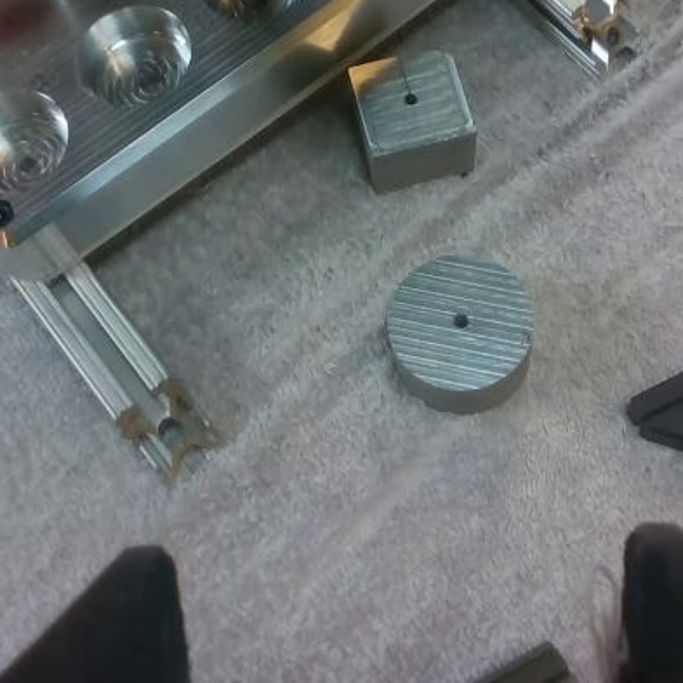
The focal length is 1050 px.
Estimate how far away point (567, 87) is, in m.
0.417
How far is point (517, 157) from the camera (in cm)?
40.8
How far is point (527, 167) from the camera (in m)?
0.406
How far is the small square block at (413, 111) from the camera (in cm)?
38.7
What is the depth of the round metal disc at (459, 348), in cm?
36.1
